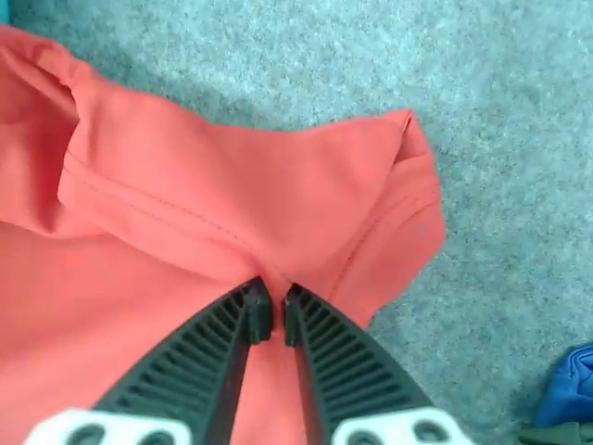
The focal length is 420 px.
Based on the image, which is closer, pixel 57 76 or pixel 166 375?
pixel 166 375

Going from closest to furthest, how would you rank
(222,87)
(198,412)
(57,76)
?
(198,412) → (57,76) → (222,87)

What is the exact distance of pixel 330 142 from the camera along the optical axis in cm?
17.4

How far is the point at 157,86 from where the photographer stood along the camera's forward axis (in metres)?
0.192

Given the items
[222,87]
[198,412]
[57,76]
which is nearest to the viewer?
[198,412]

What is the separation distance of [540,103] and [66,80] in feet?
0.701

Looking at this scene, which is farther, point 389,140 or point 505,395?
point 505,395

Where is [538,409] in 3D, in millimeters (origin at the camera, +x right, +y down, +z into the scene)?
(120, 96, 216)

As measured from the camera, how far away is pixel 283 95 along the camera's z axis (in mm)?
197

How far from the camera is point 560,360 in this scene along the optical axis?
0.709 feet

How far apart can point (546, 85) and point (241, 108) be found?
0.497 feet

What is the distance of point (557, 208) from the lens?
0.213m

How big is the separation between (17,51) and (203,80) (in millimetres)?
72

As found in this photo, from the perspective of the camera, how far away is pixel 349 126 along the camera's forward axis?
0.178 meters

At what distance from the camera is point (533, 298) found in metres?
0.214

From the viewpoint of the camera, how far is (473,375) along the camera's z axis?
213mm

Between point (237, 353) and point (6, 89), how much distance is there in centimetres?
13.5

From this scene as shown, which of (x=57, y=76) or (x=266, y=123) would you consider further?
(x=266, y=123)

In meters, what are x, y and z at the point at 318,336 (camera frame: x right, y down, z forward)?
(0.003, 0.029, 0.107)

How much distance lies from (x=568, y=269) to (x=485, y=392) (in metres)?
0.076

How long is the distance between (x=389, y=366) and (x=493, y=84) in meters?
0.168

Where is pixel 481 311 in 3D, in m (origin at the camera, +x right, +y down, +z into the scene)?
(0.089, 0.045, 0.212)

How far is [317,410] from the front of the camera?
8.3 centimetres
